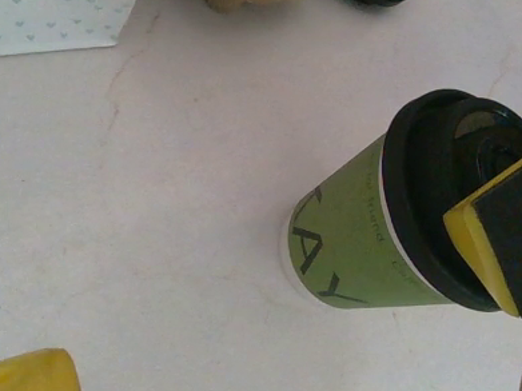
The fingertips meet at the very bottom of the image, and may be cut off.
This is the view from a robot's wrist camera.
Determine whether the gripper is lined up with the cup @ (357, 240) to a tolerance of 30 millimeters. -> Nope.
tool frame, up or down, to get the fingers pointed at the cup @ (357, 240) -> You'd move down.
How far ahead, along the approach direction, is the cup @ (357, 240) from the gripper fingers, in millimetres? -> That'd be 112 millimeters.
